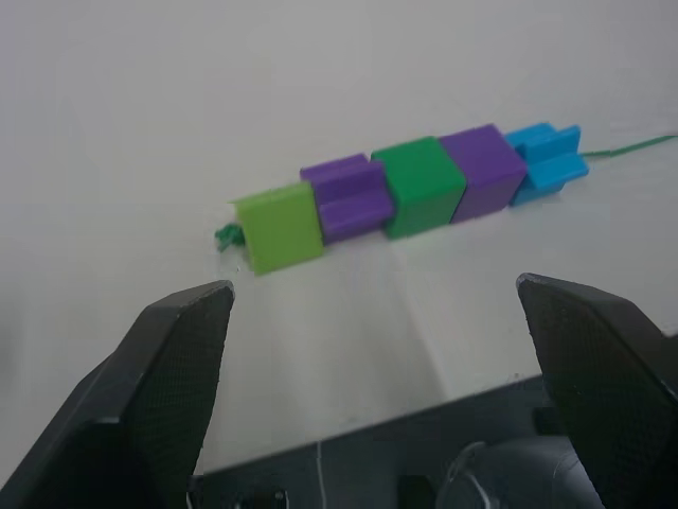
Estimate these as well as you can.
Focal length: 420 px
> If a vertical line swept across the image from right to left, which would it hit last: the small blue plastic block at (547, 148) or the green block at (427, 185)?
The green block.
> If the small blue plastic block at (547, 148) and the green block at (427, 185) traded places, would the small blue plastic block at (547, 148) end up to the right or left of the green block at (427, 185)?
Left.
